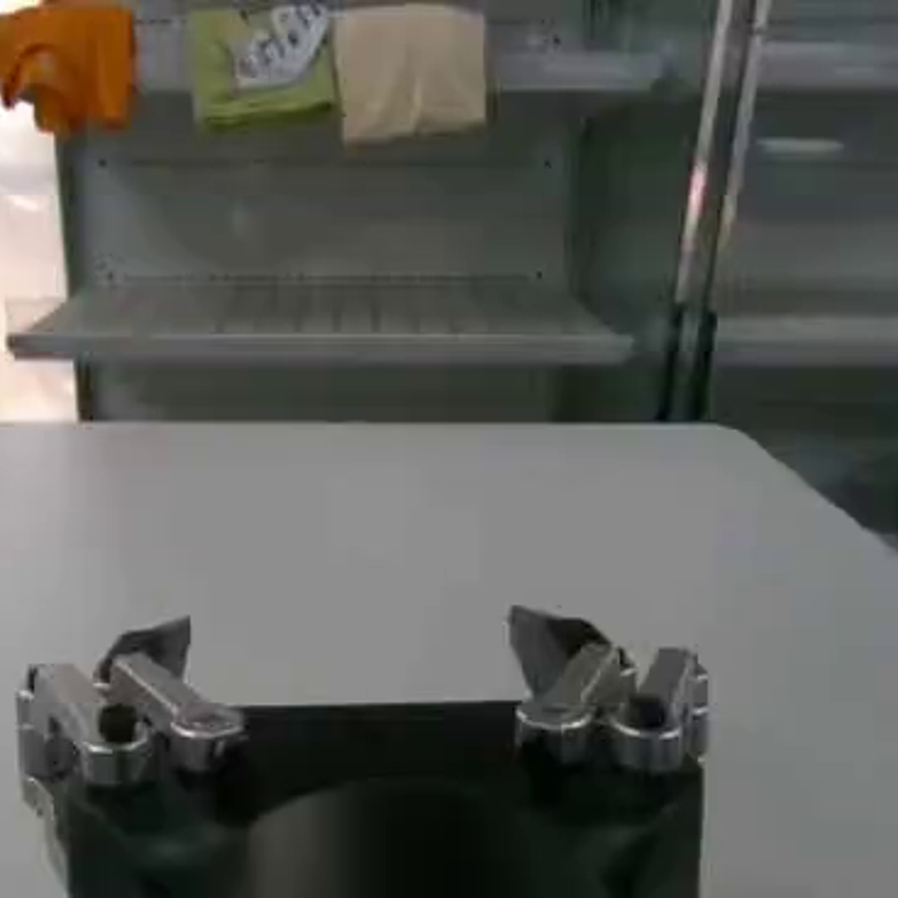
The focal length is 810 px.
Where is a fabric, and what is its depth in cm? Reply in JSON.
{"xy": [406, 47], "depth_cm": 102.7}
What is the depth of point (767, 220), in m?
1.443
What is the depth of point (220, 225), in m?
1.483
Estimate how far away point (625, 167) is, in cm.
123.9
